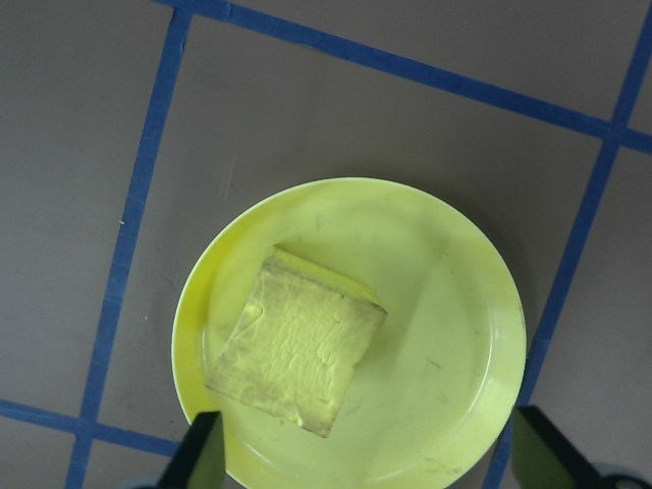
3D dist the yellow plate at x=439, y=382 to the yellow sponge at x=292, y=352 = 10 centimeters
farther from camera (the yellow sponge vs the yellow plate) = the yellow plate
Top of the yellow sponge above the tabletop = 6 centimeters
